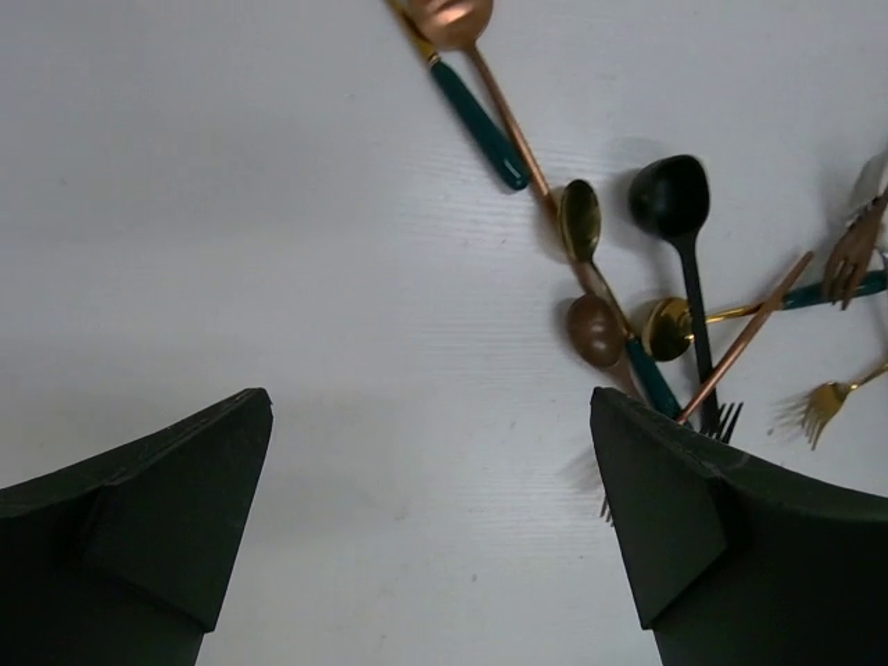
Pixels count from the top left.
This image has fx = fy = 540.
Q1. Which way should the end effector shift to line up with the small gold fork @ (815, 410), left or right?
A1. right

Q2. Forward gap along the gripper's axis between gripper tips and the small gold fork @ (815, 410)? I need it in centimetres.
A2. 11.1 centimetres

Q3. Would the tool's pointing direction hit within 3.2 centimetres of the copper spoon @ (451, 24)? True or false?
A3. true

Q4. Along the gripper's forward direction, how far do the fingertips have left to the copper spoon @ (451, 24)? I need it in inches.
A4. 8.9 inches

